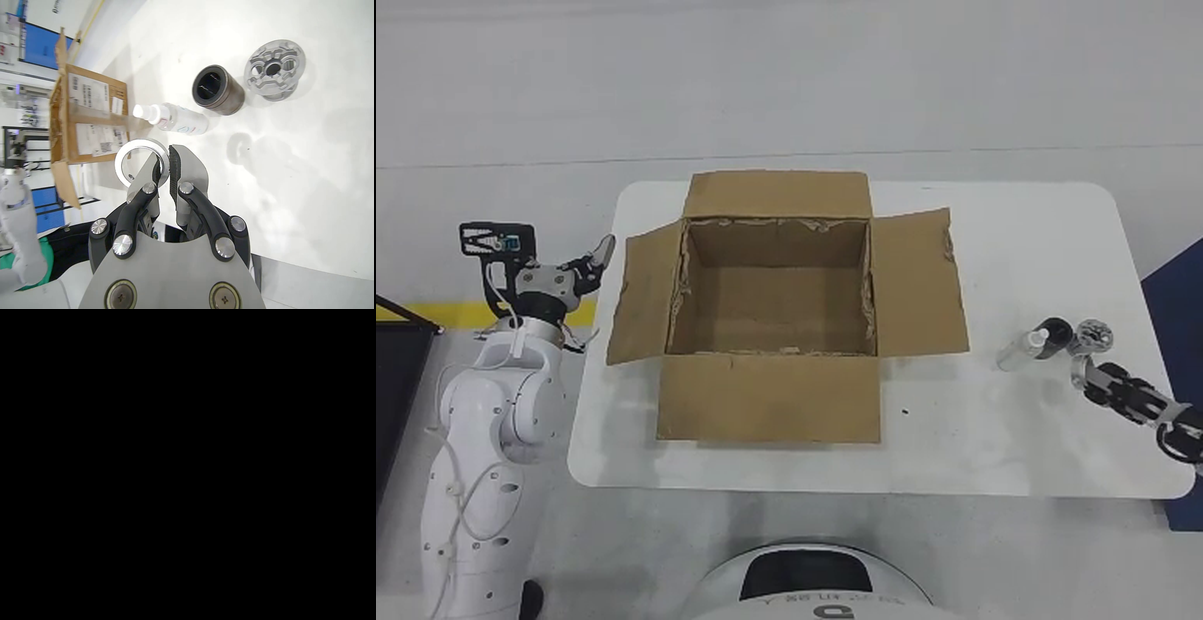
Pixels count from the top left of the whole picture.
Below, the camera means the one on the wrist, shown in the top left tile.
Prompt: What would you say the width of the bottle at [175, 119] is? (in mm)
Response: roughly 37 millimetres

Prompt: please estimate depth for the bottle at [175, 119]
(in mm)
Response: roughly 189 millimetres

